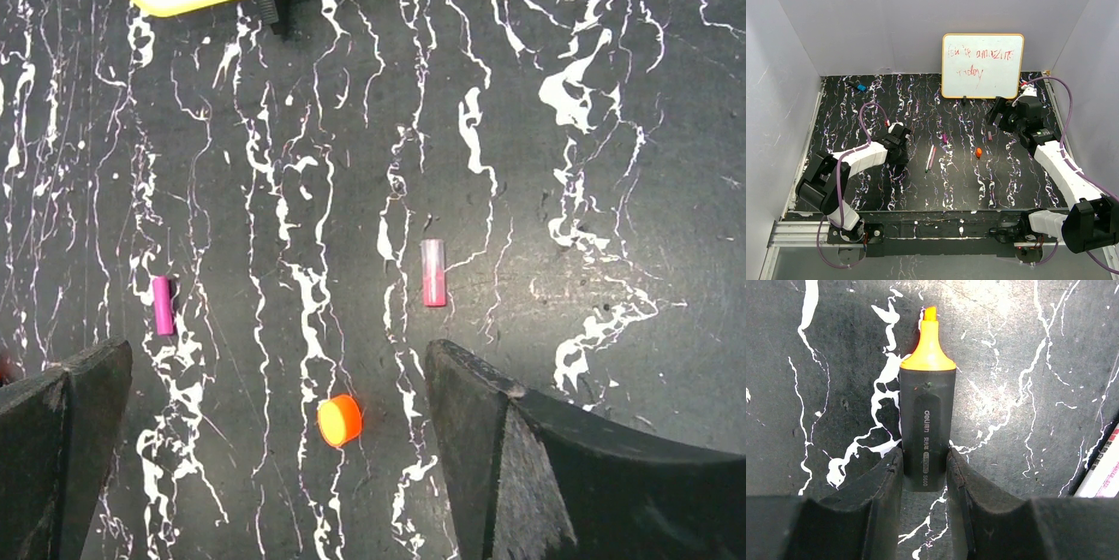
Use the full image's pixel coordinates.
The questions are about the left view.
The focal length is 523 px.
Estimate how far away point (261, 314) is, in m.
0.35
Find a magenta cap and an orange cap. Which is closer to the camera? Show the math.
Magenta cap: pixel (163, 306), depth ≈ 37.6 cm
Orange cap: pixel (339, 420), depth ≈ 29.6 cm
Comparison: 29.6 < 37.6
Closer to the camera: orange cap
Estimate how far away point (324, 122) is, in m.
0.35
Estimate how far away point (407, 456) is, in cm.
31.0
